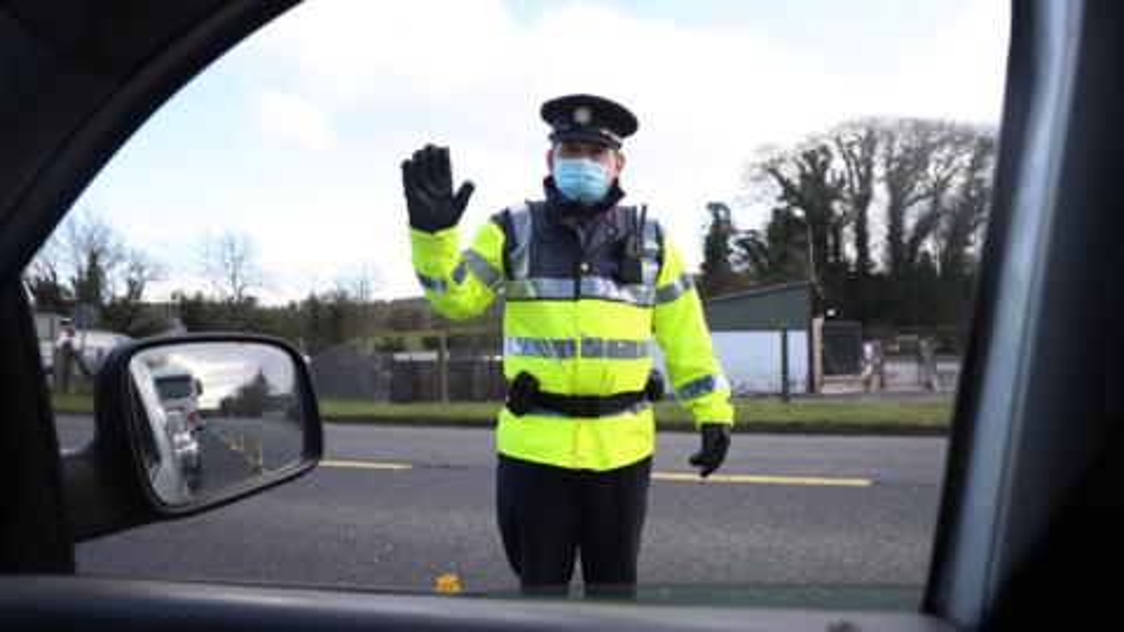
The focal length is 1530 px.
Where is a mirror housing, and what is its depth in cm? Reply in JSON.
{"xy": [190, 429], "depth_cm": 135.7}
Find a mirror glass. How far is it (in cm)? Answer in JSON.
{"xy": [216, 415], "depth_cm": 139.5}
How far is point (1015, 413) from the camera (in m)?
1.065
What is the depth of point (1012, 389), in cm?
106.8
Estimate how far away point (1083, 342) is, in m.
1.043
